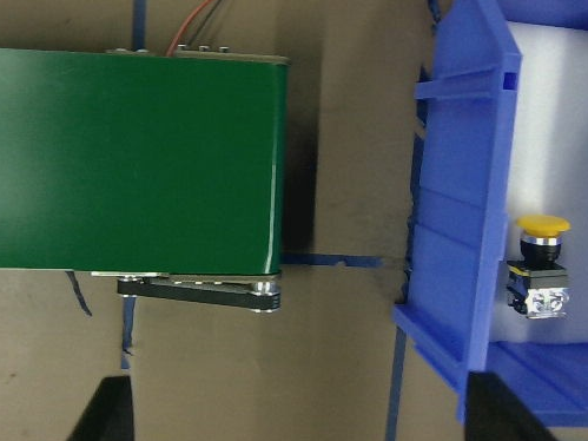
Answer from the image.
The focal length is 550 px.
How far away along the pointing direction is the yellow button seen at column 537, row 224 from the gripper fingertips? 27.4 centimetres
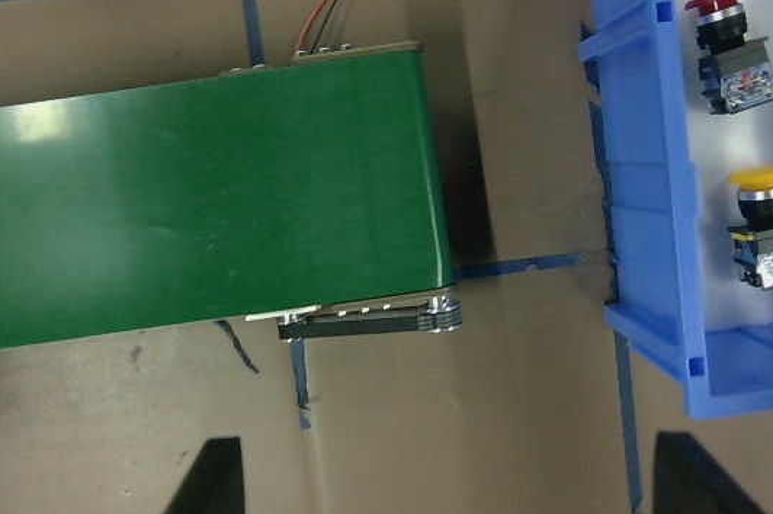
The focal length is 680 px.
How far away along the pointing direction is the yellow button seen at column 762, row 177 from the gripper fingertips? 28.2 centimetres
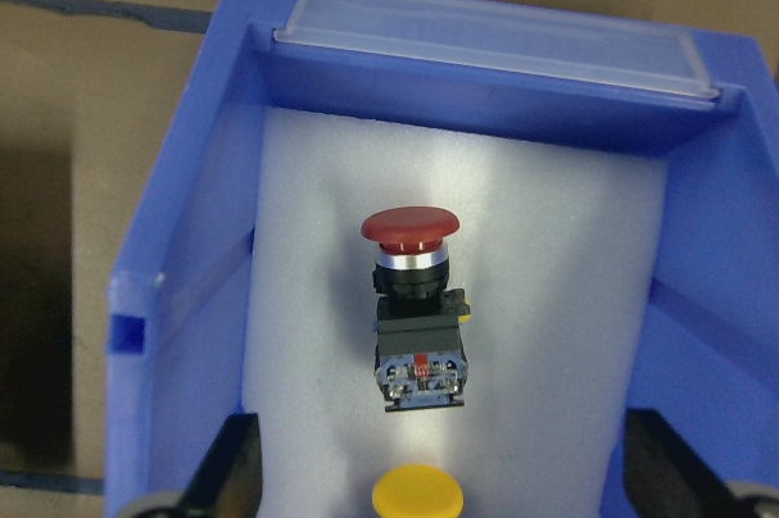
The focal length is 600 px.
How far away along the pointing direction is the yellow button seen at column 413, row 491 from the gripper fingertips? 9.1 centimetres
